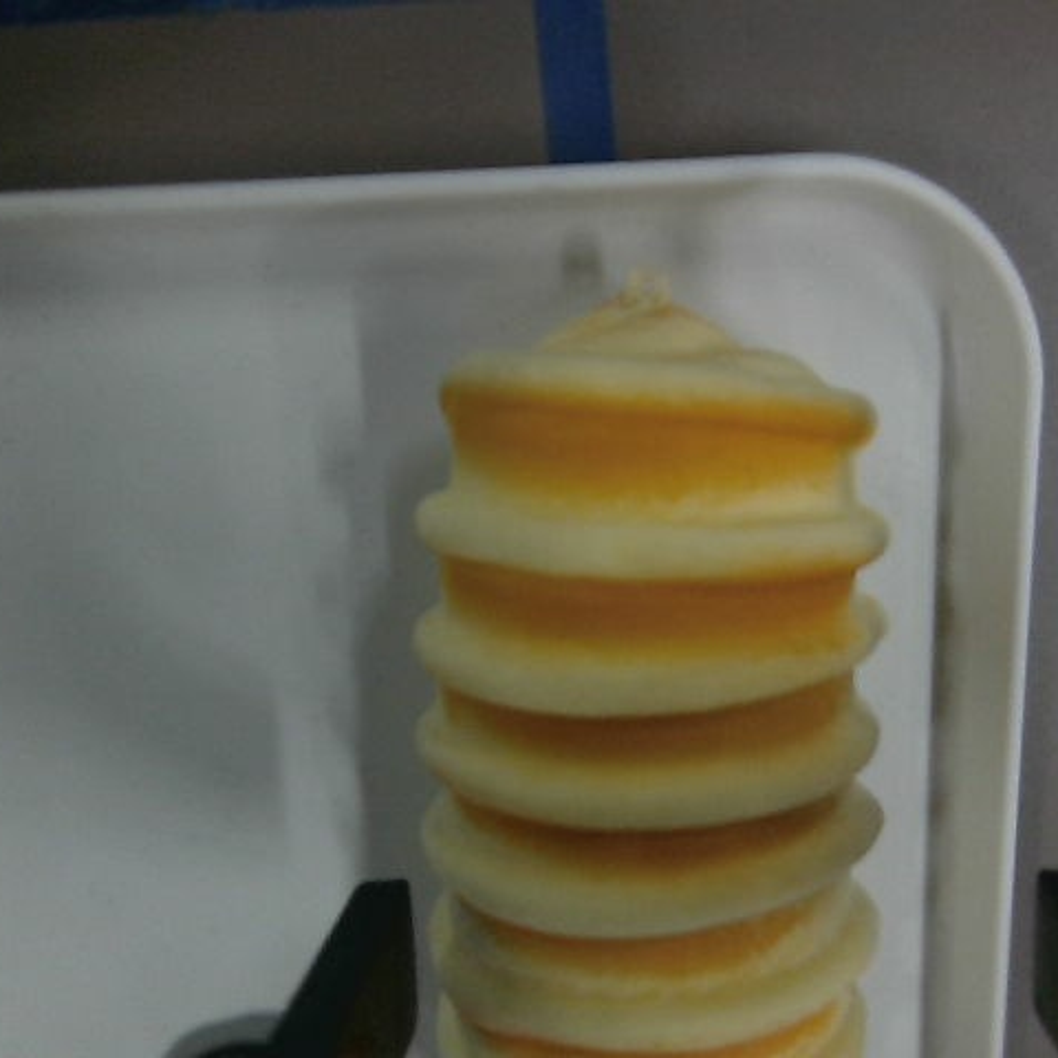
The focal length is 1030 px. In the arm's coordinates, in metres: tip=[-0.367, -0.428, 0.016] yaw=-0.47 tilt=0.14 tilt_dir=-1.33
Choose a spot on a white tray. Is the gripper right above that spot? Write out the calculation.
White tray: at (188, 439)
Where the gripper would land: (716, 898)
Offset right in the image ≈ -0.076 m
Offset up in the image ≈ 0.072 m
Image right, in the arm's axes = (cos(yaw), sin(yaw)) = (cos(-0.47), sin(-0.47)) = (0.892, -0.453)
Image up, in the arm's axes = (-sin(yaw), cos(yaw)) = (0.453, 0.892)
Move = offset right × image right + offset up × image up = -0.076 × (0.892, -0.453) + 0.072 × (0.453, 0.892) = (-0.035, 0.099) m
Goal = tip + move = (-0.367, -0.428) + (-0.035, 0.099) = (-0.402, -0.329) m
Length of the move = √((-0.035)² + 0.099²) = 0.105 m
Lined up (within 0.02 m)? 0.105 ≥ 0.02, so no
